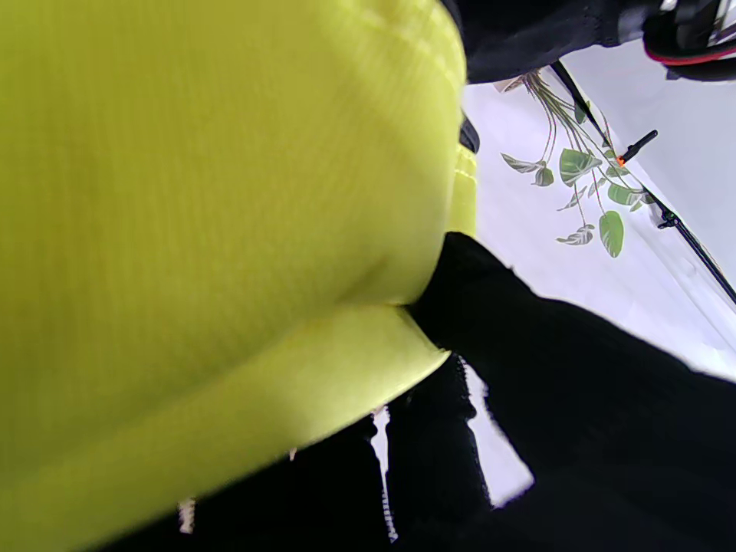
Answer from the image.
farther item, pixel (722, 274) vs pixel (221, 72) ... pixel (722, 274)
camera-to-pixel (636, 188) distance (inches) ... 37
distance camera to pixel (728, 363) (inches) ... 34
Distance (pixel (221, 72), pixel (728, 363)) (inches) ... 44
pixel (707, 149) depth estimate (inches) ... 34
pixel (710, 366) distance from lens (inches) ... 33
